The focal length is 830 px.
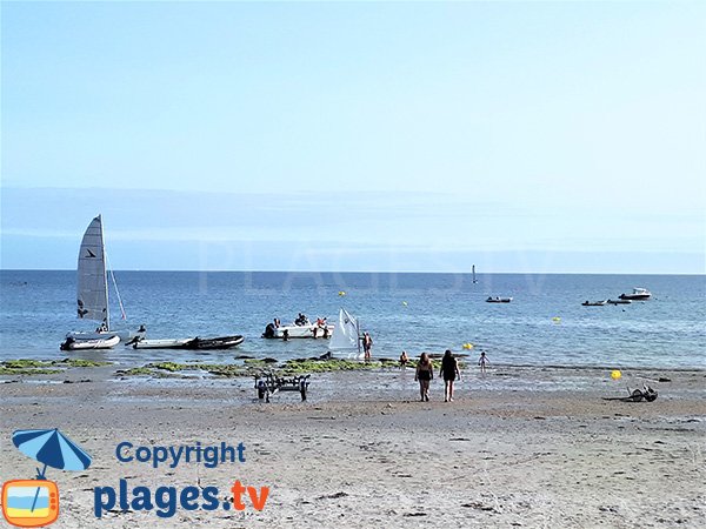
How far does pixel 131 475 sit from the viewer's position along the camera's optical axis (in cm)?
1509

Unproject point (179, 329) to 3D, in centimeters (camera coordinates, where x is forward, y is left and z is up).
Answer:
(7394, 1551, -584)

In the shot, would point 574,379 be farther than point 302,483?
Yes

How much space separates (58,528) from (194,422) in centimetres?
947

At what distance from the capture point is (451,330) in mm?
70688

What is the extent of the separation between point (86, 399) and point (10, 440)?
8542mm

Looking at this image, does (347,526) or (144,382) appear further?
(144,382)

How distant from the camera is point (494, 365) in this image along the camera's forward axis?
41.9m

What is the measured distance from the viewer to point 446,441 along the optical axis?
18.7 meters

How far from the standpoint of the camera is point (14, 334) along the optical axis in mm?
64688

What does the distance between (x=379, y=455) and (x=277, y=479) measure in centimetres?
280

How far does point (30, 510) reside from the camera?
12.5 m

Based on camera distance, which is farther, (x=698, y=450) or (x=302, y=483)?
(x=698, y=450)

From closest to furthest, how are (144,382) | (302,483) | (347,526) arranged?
(347,526) → (302,483) → (144,382)

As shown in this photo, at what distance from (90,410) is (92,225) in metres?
27.3

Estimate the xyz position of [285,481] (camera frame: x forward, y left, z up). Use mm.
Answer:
(14797, 1210, -3884)

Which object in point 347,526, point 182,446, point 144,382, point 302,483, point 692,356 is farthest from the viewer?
point 692,356

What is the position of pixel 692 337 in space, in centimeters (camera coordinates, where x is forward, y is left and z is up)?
(6344, -2604, -564)

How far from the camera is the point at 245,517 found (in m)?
12.7

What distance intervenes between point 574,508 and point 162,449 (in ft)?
28.5

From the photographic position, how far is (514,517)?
41.8 feet

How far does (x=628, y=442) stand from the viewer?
1884 centimetres

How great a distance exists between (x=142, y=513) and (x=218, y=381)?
64.4 ft
